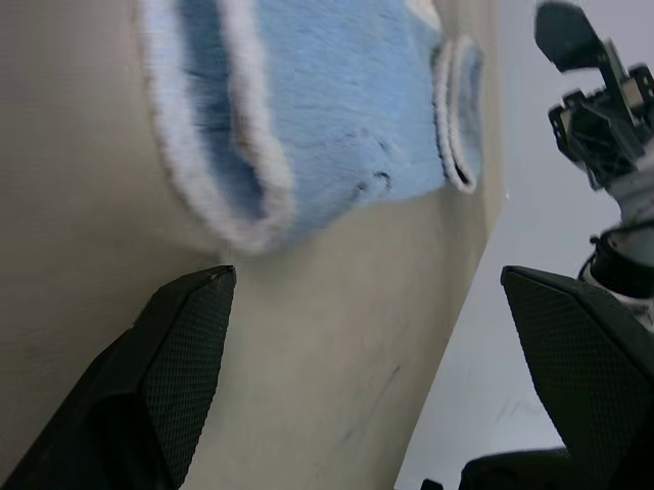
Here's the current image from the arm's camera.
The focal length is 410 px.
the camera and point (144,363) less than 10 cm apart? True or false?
True.
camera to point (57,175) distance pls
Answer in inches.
I'd say 2.7 in.
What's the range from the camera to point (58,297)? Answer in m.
Depth: 0.070 m.
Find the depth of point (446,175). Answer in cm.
Roughly 26.8 cm.
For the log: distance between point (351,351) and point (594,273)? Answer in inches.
About 11.4 in.
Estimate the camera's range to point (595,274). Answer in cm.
It's roughly 34.8 cm from the lens.
